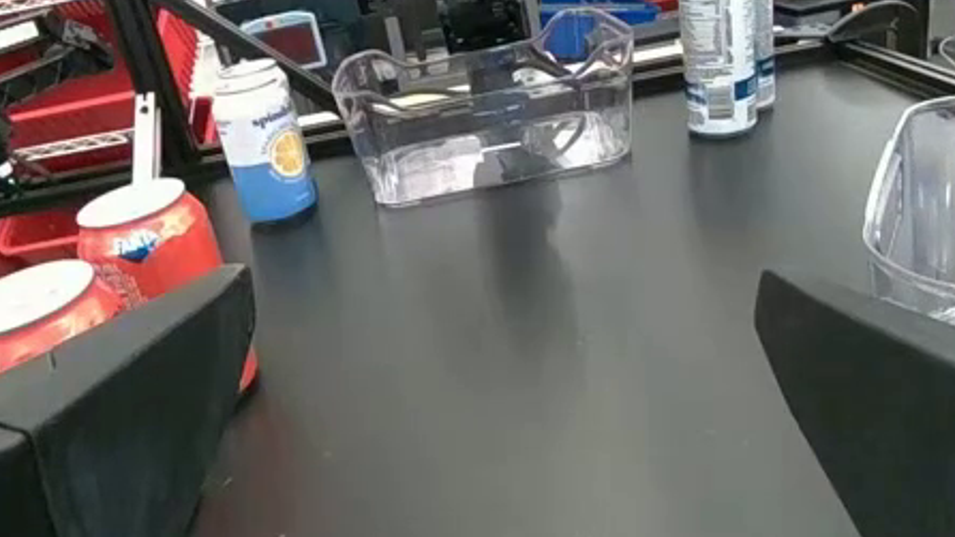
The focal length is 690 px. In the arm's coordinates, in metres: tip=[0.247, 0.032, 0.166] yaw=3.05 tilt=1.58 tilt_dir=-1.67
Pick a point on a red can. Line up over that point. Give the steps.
Red can: pixel (46, 302)
Spot straight below the gripper: below the image
Error right in the image ≈ -0.177 m
Error up in the image ≈ 0.135 m
Image right, in the arm's axes = (cos(yaw), sin(yaw)) = (cos(3.05), sin(3.05)) = (-0.996, 0.091)
Image up, in the arm's axes = (-sin(yaw), cos(yaw)) = (-0.091, -0.996)
Move = error right * image right + error up * image up = -0.177 * (-0.996, 0.091) + 0.135 * (-0.091, -0.996) = (0.164, -0.151) m
Target = tip + move = (0.247, 0.032) + (0.164, -0.151) = (0.411, -0.119) m
Distance to move = sqrt(0.164^2 + (-0.151)^2) = 0.223 m
Lined up already (within 0.02 m)? 0.223 >= 0.02, so no
